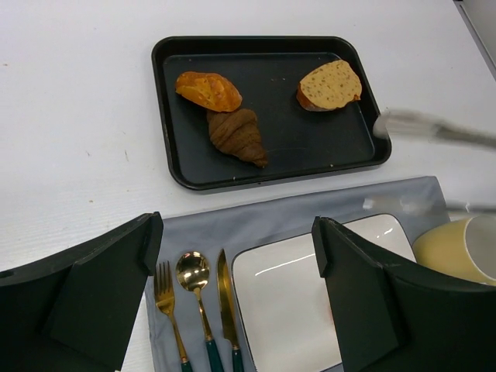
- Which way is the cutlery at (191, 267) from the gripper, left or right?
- Left
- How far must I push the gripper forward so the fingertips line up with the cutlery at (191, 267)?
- About 7.2 centimetres
